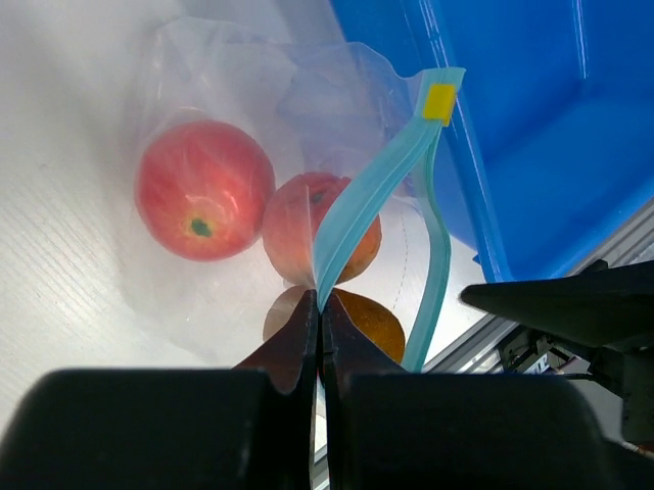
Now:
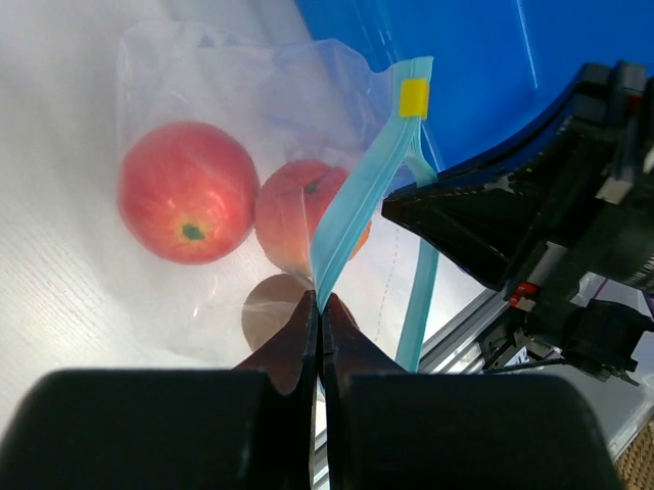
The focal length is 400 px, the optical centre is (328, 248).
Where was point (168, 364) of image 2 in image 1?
[170, 361]
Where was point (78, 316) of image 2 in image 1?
[76, 309]
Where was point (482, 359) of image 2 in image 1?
[501, 367]
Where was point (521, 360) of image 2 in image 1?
[541, 367]
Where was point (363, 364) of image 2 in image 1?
on the gripper
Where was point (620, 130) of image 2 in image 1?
moved
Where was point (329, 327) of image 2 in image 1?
on the gripper
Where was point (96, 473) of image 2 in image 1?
on the gripper
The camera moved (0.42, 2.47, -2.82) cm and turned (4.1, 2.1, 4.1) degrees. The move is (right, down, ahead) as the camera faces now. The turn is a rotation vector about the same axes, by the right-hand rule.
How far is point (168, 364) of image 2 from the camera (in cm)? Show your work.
Match in image 1: (170, 361)
Lens distortion: small
Corrected for the turn = (170, 361) rotated by (-4.1, -2.1, -4.1) degrees = (159, 407)
Shift in y = 407 - 364 = 43 px
Pixels from centre = 407 - 248 = 159 px
Depth = (focal length × move down - pixels from centre × move ahead) / shift = (400 × 2.47 - 159 × (-2.82)) / 43 = (988 - (-448.38)) / 43 = 1436.38 / 43 = 33.4 cm
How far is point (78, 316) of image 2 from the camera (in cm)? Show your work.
Match in image 1: (76, 309)
Lens distortion: small
Corrected for the turn = (76, 309) rotated by (-4.1, -2.1, -4.1) degrees = (57, 360)
Shift in y = 360 - 316 = 44 px
Pixels from centre = 360 - 248 = 112 px
Depth = (focal length × move down - pixels from centre × move ahead) / shift = (400 × 2.47 - 112 × (-2.82)) / 44 = (988 - (-315.84)) / 44 = 1303.84 / 44 = 29.6 cm
